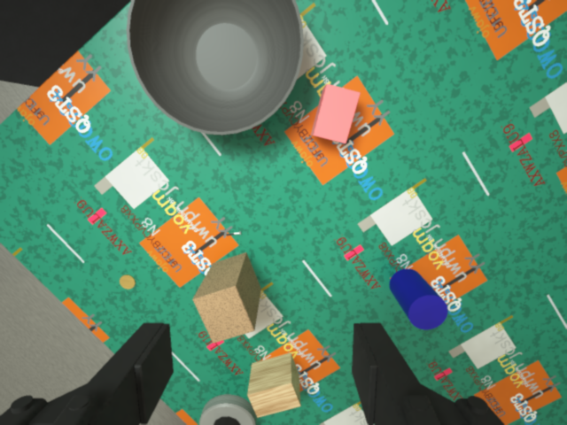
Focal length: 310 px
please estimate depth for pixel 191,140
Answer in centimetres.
40.0 cm
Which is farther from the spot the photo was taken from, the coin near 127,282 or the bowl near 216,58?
the coin
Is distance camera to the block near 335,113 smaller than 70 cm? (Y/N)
Y
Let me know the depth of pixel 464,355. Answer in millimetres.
478 mm
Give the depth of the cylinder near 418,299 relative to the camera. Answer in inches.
14.7 in
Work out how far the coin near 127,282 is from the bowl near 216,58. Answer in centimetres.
32.8 cm
